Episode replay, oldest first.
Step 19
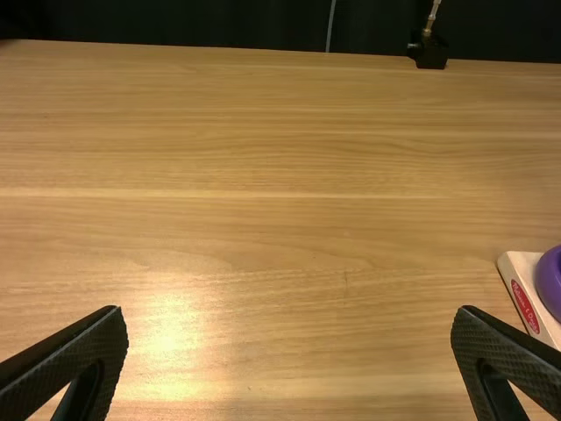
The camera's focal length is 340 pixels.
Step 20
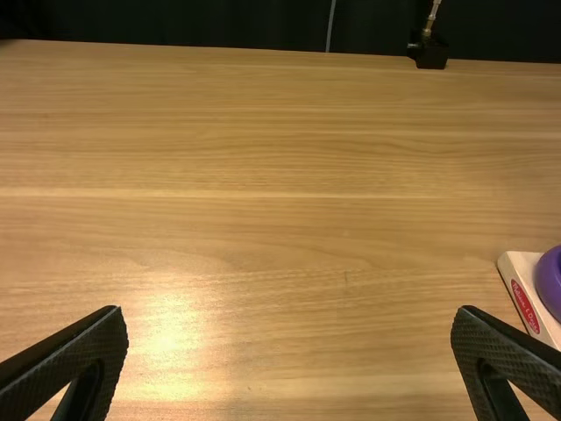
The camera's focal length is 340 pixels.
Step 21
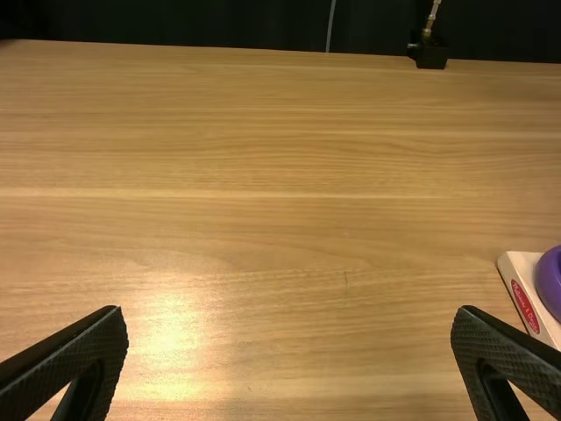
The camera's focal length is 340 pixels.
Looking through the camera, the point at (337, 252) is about 267 mm away.
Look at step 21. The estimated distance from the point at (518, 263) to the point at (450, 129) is 219 mm.
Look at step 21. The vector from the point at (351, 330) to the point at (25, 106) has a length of 433 mm.
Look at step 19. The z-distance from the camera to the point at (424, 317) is 231 mm.
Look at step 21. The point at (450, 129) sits 414 mm from the camera.
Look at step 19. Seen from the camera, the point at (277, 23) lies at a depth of 556 mm.
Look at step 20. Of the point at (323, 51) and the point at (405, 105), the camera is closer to the point at (405, 105).
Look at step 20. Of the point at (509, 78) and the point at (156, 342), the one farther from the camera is the point at (509, 78).
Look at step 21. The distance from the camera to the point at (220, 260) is 255 mm.
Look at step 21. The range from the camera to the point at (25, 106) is 395 mm.
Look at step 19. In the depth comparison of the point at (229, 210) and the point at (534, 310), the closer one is the point at (534, 310).
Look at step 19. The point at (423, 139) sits 392 mm from the camera.
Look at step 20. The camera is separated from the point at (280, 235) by 276 mm.
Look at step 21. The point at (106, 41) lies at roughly 567 mm from the camera.
